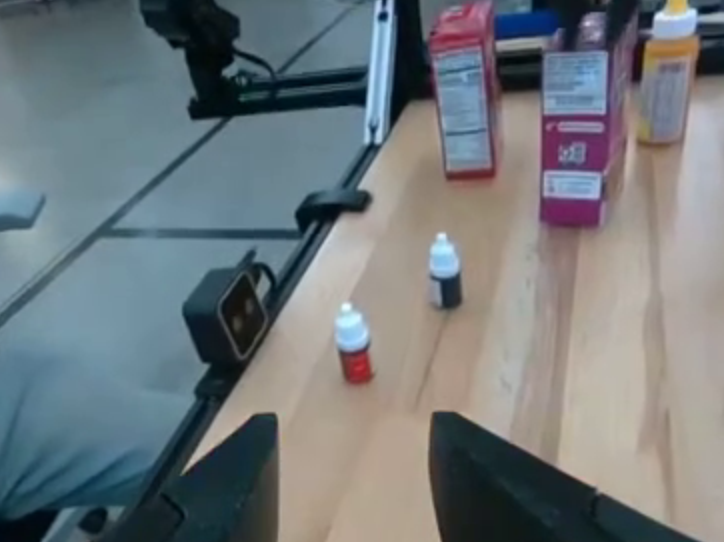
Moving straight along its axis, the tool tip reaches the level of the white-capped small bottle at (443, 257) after 11.2 inches.
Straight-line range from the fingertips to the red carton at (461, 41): 17.4 inches.
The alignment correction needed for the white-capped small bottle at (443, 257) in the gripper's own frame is 3.2 inches to the right and 1.6 inches down.
